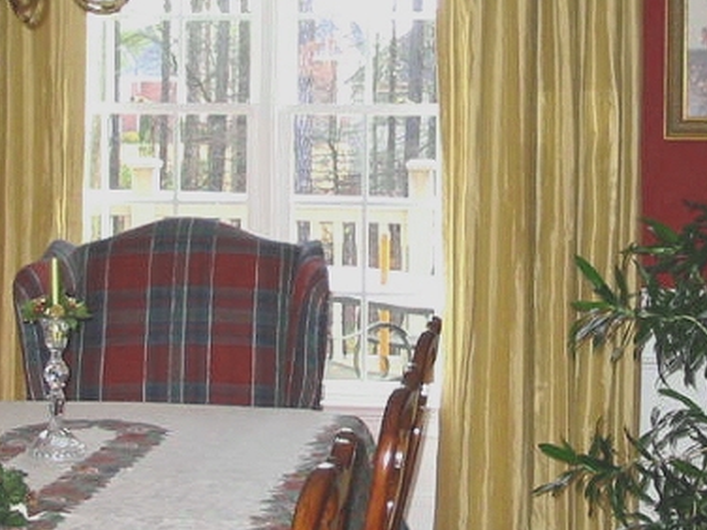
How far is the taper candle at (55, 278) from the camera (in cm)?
304.6
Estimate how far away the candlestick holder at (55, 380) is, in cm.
304.9
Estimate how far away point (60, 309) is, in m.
3.045
